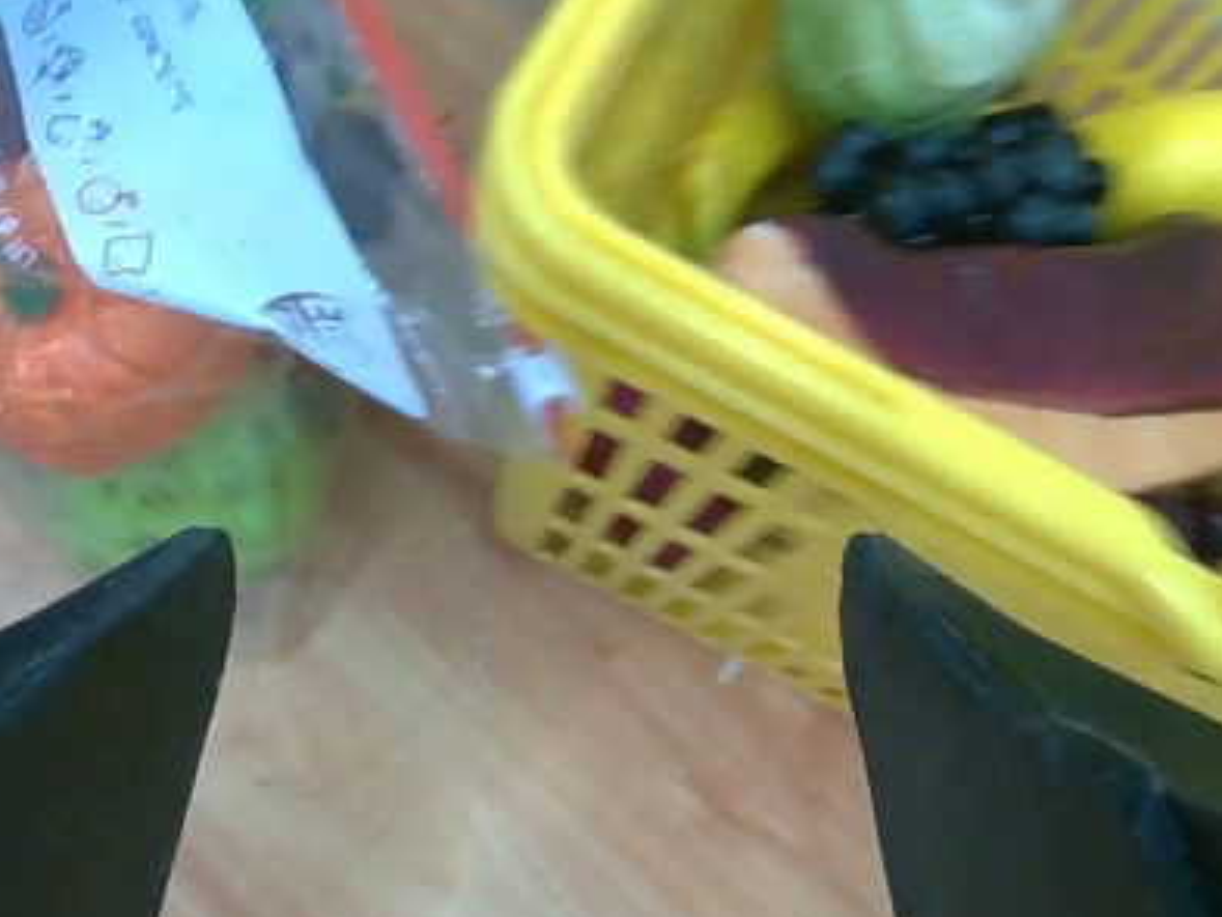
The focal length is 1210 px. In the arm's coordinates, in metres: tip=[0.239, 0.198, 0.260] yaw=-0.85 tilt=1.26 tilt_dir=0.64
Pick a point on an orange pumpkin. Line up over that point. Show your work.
Orange pumpkin: pixel (85, 380)
Spot straight below the gripper: (369, 762)
Offset right in the picture ≈ -0.078 m
Offset up in the picture ≈ 0.069 m
Picture right, in the arm's axes = (cos(yaw), sin(yaw)) = (cos(-0.85), sin(-0.85)) = (0.660, -0.751)
Picture up, in the arm's axes = (-sin(yaw), cos(yaw)) = (0.751, 0.660)
Move = offset right × picture right + offset up × picture up = -0.078 × (0.660, -0.751) + 0.069 × (0.751, 0.660) = (0.000, 0.104) m
New position = tip + move = (0.239, 0.198) + (0.000, 0.104) = (0.239, 0.302) m
Length of the move = √(0.000² + 0.104²) = 0.104 m
Lined up to begin with (within 0.02 m)? 0.104 ≥ 0.02, so no
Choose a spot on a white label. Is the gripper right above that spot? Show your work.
White label: pixel (197, 209)
Spot straight below the gripper: (369, 762)
Offset right in the picture ≈ -0.055 m
Offset up in the picture ≈ 0.094 m
Picture right, in the arm's axes = (cos(yaw), sin(yaw)) = (cos(-0.85), sin(-0.85)) = (0.660, -0.751)
Picture up, in the arm's axes = (-sin(yaw), cos(yaw)) = (0.751, 0.660)
Move = offset right × picture right + offset up × picture up = -0.055 × (0.660, -0.751) + 0.094 × (0.751, 0.660) = (0.034, 0.103) m
New position = tip + move = (0.239, 0.198) + (0.034, 0.103) = (0.273, 0.301) m
Length of the move = √(0.034² + 0.103²) = 0.108 m
Lined up (within 0.02 m)? 0.108 ≥ 0.02, so no
